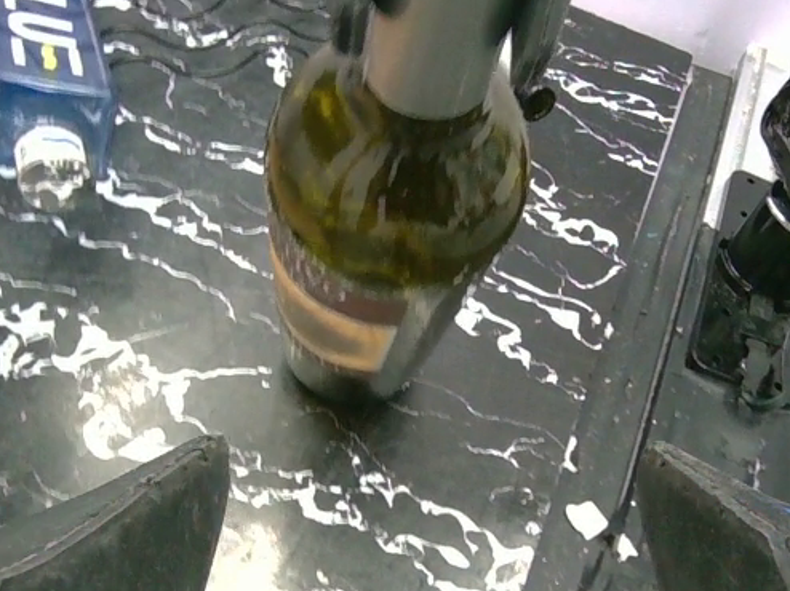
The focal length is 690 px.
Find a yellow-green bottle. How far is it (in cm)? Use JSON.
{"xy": [395, 138], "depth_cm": 17.3}
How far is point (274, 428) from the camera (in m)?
0.339
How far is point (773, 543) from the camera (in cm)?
9.1
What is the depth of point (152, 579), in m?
0.112
